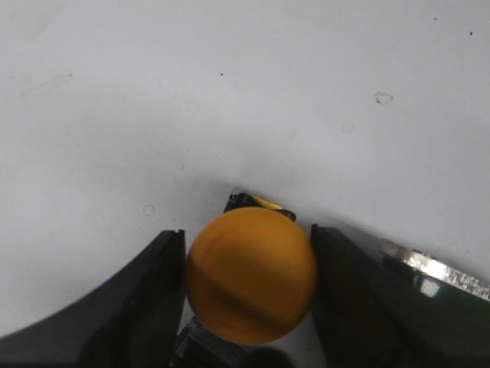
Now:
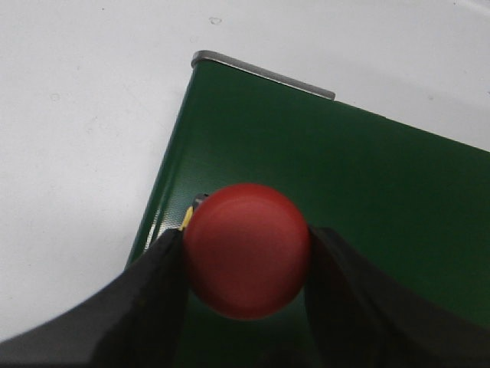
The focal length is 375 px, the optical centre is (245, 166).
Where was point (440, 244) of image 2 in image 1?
out of view
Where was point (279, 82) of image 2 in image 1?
out of view
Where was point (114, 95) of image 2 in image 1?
hidden
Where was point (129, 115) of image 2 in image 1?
hidden
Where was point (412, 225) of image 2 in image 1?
out of view
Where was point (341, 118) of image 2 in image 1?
out of view
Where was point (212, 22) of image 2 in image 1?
[378, 101]
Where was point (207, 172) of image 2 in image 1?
out of view
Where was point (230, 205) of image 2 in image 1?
moved
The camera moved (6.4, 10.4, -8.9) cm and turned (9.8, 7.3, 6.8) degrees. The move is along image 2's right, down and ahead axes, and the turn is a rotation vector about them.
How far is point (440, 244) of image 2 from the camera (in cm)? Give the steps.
Same point in image 1: out of view, so can't triangulate
Depth ≈ 20.2 cm
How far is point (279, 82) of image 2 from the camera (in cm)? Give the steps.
Same point in image 1: out of view, so can't triangulate
Depth ≈ 20.6 cm
